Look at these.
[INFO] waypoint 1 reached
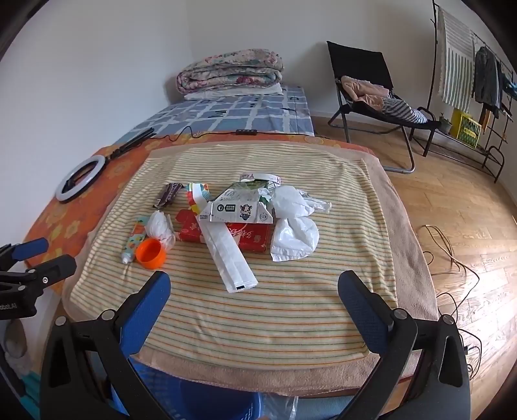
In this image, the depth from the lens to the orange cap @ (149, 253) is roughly 11.2 inches.
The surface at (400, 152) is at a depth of 45.6 inches.
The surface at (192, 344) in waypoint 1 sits 7.8 inches from the camera.
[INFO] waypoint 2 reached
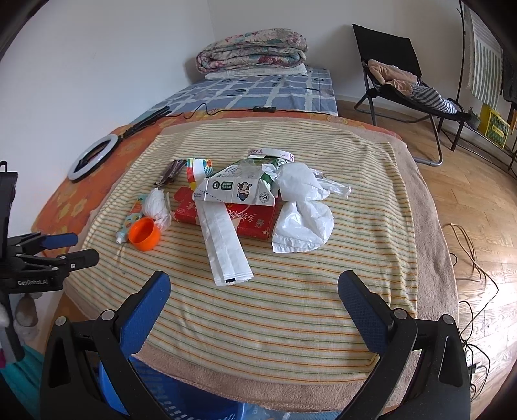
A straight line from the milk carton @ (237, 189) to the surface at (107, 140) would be 28.1 inches long.
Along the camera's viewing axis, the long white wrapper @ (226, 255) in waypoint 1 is 9.9 inches out.
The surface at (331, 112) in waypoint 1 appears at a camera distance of 61.5 inches.
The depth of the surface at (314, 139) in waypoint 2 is 14.9 inches.
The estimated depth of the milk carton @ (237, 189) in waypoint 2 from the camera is 8.3 inches.
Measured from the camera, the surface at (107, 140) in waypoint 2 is 22.8 inches away.
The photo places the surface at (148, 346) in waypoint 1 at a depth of 7.4 inches.
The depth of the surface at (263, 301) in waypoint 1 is 9.3 inches.
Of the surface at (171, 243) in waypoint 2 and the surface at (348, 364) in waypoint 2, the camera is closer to the surface at (348, 364) in waypoint 2.
